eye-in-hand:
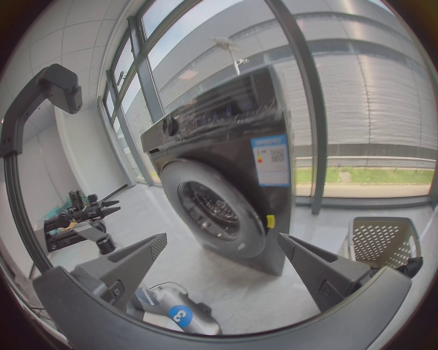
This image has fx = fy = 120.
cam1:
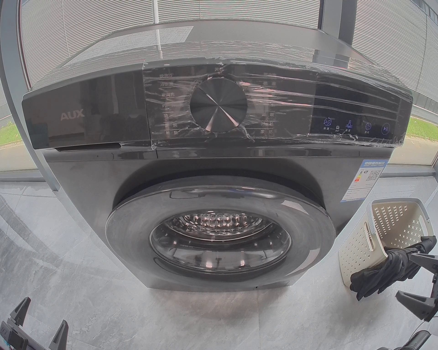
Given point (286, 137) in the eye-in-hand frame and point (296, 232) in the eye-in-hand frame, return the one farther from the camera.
Out of point (286, 137) in the eye-in-hand frame and point (296, 232) in the eye-in-hand frame, the one further from the camera is point (296, 232) in the eye-in-hand frame.
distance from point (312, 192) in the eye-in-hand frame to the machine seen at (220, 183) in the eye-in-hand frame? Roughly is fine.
Measured in 3D, the distance from point (312, 192) in the eye-in-hand frame to the machine seen at (220, 183) in the eye-in-hand frame is 823 millimeters.
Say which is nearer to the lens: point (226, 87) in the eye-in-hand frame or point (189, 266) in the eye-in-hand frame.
In the depth comparison of point (226, 87) in the eye-in-hand frame and point (189, 266) in the eye-in-hand frame, the closer one is point (226, 87) in the eye-in-hand frame.
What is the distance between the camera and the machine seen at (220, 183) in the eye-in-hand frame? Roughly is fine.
The machine seen at (220, 183) in the eye-in-hand frame sits 274 millimeters from the camera.
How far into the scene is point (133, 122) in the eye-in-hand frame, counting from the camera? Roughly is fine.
The distance between the lens and point (133, 122) in the eye-in-hand frame is 1672 millimeters.
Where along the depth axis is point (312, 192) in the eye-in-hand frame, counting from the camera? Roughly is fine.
Point (312, 192) in the eye-in-hand frame appears at a camera distance of 723 millimeters.
